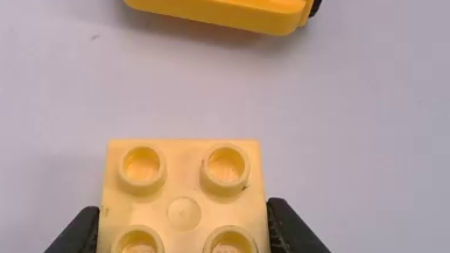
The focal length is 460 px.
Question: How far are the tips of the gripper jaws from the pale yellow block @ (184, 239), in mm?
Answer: 11

